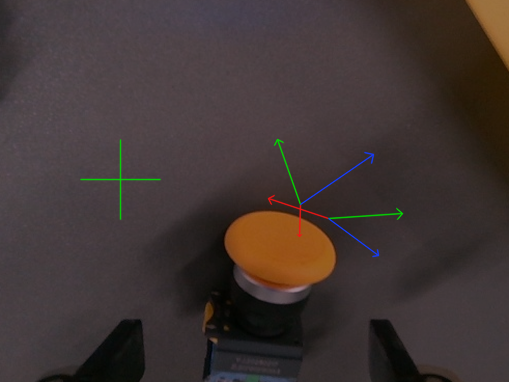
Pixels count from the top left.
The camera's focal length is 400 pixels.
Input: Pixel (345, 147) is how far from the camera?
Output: 147 millimeters
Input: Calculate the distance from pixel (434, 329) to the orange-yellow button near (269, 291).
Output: 99 millimeters
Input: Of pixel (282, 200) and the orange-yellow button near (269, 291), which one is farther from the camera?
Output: pixel (282, 200)
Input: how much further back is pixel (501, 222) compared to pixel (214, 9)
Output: 34 millimeters
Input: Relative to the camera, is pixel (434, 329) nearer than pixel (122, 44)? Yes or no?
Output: no
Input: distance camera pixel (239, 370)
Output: 142 millimeters
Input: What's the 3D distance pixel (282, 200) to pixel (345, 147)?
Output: 31 millimeters
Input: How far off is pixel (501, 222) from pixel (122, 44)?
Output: 160 millimeters
